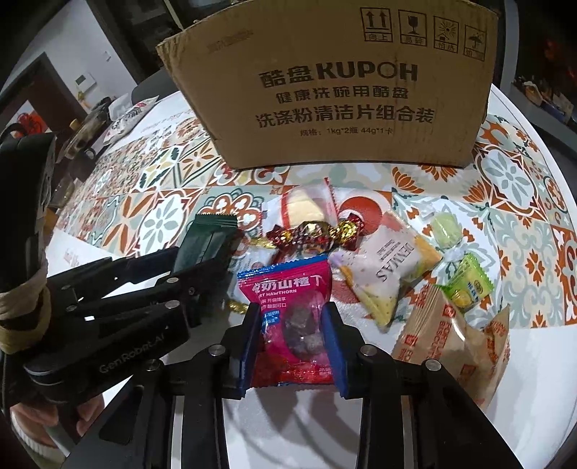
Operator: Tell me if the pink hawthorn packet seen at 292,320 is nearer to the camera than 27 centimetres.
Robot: Yes
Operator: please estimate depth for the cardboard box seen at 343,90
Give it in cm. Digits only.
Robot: 12
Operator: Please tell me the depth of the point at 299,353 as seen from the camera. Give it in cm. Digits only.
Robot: 10
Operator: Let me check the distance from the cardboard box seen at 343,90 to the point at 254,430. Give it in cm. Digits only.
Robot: 23
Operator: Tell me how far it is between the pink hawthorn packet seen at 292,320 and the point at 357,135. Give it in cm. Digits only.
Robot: 14
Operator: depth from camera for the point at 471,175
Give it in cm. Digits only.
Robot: 14
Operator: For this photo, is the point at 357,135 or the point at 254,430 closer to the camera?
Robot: point at 254,430
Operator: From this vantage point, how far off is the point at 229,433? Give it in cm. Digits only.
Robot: 11
